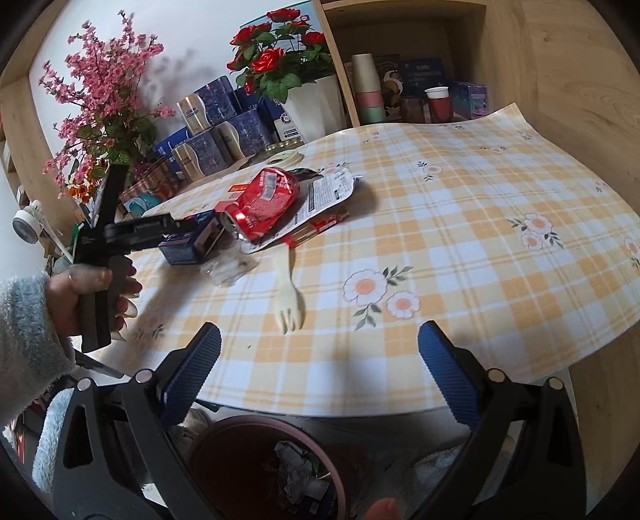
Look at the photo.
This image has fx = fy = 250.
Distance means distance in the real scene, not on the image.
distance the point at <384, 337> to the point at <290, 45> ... 73.0 cm
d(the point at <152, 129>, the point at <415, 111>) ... 113.0 cm
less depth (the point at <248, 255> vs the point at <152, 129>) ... the point at <248, 255>
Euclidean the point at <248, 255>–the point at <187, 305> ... 10.0 cm
